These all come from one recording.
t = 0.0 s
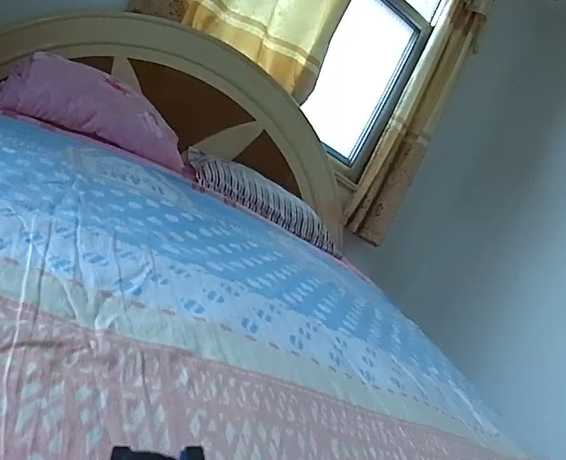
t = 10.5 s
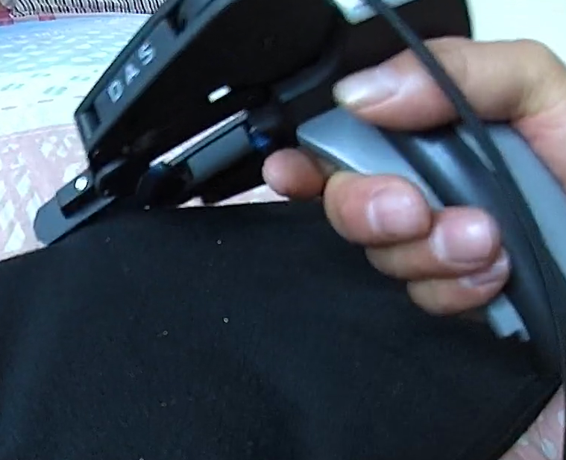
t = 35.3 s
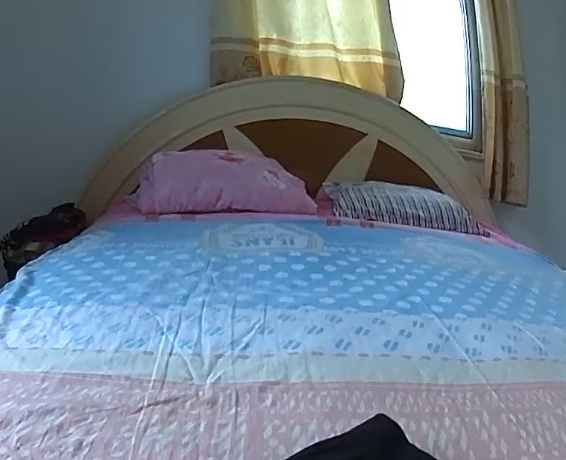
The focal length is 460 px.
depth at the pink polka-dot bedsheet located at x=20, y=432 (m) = 0.36
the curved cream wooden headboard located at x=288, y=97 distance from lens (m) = 1.93
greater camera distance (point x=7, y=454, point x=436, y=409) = point x=436, y=409
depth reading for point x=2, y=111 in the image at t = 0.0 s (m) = 1.10
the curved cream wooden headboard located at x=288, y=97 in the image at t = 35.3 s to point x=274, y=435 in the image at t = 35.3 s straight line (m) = 1.70
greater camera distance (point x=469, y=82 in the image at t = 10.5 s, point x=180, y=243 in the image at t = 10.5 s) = point x=180, y=243 in the image at t = 10.5 s
